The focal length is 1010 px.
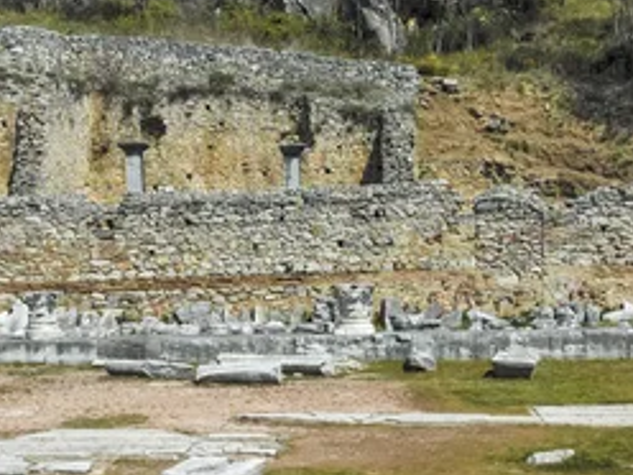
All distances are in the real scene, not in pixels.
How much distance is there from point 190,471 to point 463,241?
16.3m

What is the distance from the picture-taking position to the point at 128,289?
2317 centimetres

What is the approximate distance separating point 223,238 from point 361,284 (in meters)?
3.33

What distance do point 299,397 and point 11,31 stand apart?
21585 millimetres

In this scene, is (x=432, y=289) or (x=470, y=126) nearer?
(x=432, y=289)

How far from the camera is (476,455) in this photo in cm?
862

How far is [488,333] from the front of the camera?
52.1ft

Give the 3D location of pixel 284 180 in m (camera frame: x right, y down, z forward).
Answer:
(-0.94, -1.66, 30.04)

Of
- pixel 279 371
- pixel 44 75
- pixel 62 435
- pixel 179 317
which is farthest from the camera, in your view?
pixel 44 75

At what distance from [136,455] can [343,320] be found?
9.40 meters

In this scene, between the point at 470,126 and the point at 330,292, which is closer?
the point at 330,292

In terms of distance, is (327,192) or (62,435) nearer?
(62,435)

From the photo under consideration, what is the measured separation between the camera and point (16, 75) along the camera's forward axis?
2986 centimetres

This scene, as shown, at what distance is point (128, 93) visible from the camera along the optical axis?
31.6m

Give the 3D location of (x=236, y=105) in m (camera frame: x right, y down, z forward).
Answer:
(-2.52, -4.08, 32.28)

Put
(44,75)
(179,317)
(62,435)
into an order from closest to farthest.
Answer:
1. (62,435)
2. (179,317)
3. (44,75)

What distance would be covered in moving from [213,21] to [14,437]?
3206cm

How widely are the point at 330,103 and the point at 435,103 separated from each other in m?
4.71

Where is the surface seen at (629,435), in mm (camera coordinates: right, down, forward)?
(2964, 1874, 9400)

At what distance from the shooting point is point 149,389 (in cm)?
1331

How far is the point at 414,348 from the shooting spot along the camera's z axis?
1521 cm

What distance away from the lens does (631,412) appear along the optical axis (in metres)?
10.7

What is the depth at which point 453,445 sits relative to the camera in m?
9.11
